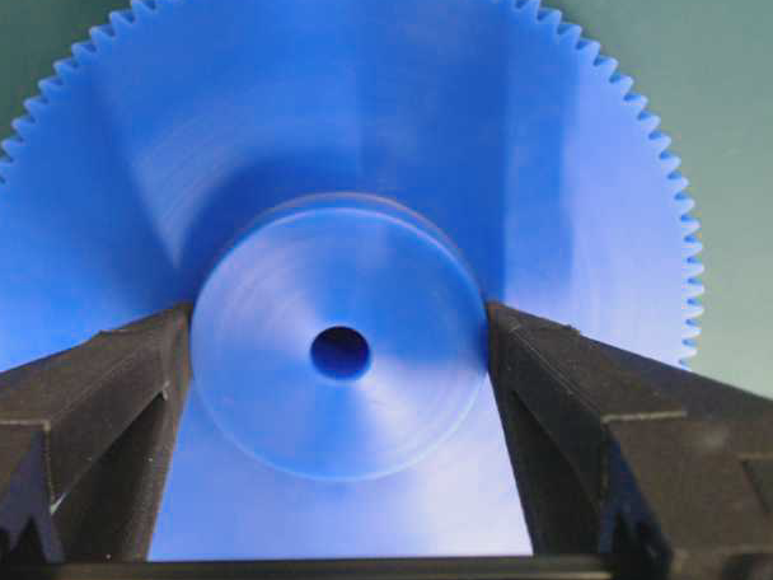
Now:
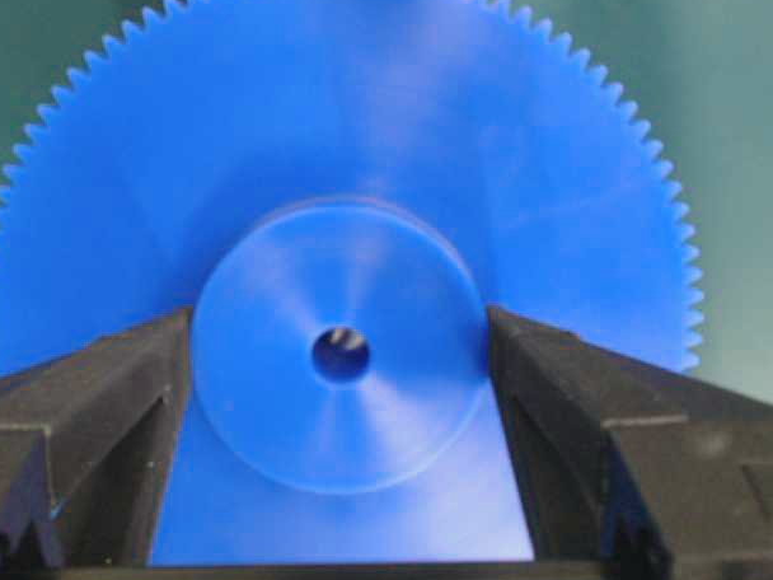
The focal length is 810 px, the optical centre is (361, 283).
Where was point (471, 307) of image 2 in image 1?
moved
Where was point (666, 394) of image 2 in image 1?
on the gripper
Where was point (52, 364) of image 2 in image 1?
on the gripper
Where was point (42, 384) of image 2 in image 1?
on the gripper
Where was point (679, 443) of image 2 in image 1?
on the gripper
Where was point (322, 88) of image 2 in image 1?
out of view
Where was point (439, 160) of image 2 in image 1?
out of view
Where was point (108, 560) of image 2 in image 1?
on the gripper
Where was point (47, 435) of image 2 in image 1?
on the gripper
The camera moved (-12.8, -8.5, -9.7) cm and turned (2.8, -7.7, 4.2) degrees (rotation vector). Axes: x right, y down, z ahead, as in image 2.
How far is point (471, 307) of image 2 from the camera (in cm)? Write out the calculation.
Same point in image 1: it moved, so can't triangulate
Estimated depth: about 15.9 cm
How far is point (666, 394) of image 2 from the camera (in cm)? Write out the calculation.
Same point in image 1: it moves with the camera, so can't triangulate
Estimated depth: about 10.4 cm
